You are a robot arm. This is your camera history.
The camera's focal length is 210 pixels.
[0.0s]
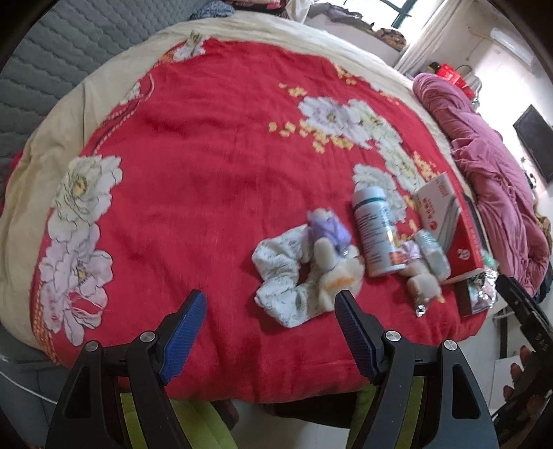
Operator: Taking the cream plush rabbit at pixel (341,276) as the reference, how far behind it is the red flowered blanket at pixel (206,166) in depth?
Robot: Something like 2.0 inches.
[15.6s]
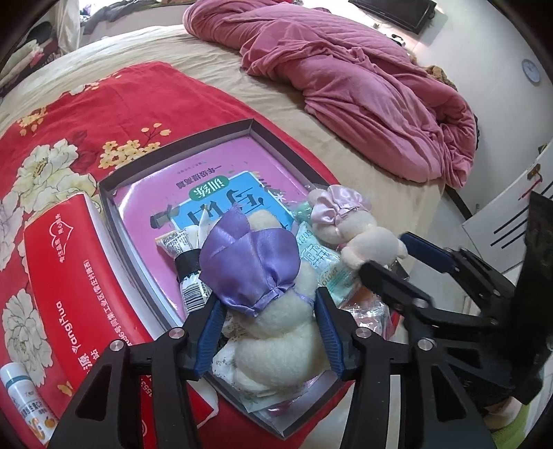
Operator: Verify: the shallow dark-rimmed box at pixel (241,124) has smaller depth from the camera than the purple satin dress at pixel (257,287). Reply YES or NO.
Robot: NO
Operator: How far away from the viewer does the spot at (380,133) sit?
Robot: It's roughly 12.8 inches from the lens.
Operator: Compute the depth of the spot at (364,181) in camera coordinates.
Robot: Around 13.2 inches.
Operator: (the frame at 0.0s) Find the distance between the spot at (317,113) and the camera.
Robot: Maybe 14.2 inches.
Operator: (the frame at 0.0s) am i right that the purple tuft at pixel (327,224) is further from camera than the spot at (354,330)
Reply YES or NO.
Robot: YES
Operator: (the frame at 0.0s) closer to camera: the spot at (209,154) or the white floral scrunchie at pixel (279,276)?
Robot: The nearer one is the white floral scrunchie at pixel (279,276).
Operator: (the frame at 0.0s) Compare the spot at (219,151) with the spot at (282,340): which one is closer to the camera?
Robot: It looks like the spot at (282,340) is nearer.
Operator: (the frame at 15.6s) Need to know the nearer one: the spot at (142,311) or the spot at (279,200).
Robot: It looks like the spot at (142,311) is nearer.
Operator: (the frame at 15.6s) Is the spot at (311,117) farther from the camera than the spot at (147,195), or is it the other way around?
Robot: My answer is the spot at (311,117).
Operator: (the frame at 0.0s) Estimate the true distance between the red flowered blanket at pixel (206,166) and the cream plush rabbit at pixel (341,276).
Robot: My estimate is 7.1 inches.
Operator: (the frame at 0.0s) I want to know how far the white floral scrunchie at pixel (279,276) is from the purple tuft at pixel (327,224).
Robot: I'd say 2.5 inches.
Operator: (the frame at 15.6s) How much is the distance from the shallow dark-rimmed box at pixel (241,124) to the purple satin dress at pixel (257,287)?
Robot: Just about 9.9 inches.
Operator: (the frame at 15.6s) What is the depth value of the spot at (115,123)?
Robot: Estimated at 9.7 inches.
